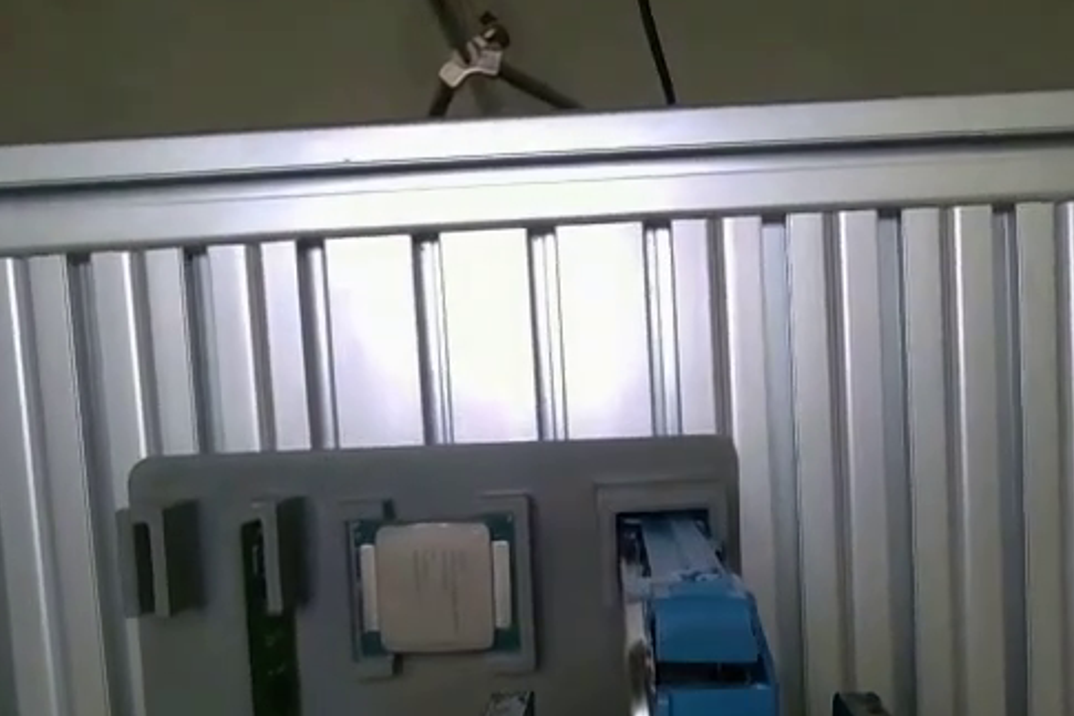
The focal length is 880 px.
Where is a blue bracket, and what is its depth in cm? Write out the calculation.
Position in the image: (716, 686)
Edges: (656, 684), (772, 668)
Apparent size = √((772 − 656)² + (684 − 668)²) = 117 px
Real size ≈ 2.0 cm
Distance from the camera = focal length × real size / apparent size = 880 × 2.0 / 117 = 15.0 cm
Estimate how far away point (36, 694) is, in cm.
29.7
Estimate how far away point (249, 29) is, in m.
0.982
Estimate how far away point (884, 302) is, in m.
0.296
